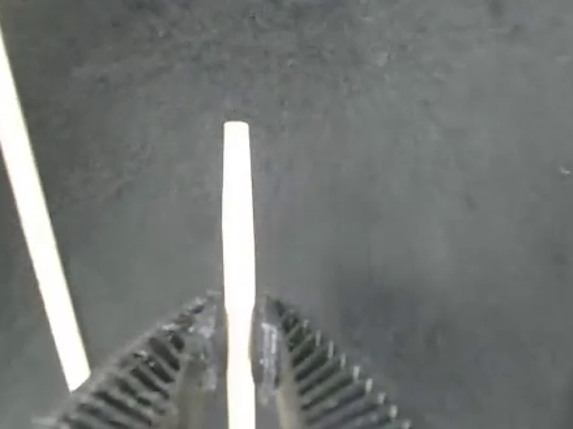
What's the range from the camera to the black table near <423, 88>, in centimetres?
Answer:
17.4cm
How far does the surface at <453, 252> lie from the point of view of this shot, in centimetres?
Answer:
18.7cm
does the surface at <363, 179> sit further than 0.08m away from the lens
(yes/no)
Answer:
yes
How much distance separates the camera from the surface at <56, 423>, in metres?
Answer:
0.088m
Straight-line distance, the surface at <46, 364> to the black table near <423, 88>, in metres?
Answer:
0.142m
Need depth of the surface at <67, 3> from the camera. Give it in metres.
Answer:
0.159m
